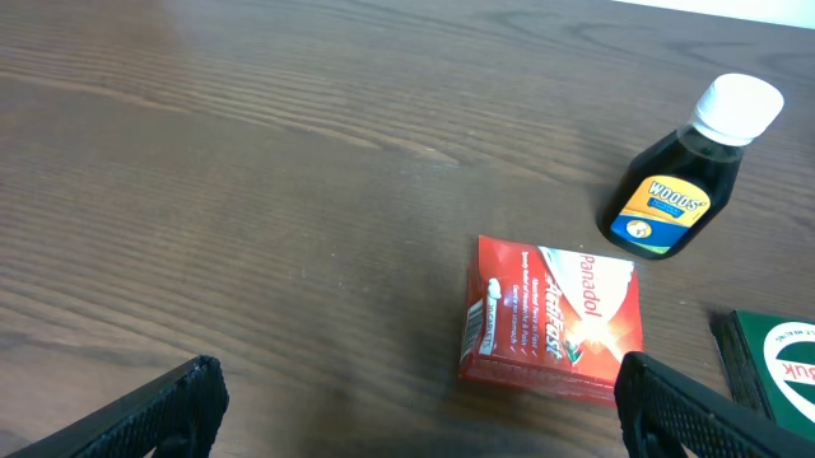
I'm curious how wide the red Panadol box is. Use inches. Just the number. 3.3
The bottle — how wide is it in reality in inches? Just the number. 1.8
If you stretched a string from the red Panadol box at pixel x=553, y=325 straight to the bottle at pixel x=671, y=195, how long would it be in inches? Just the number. 4.0
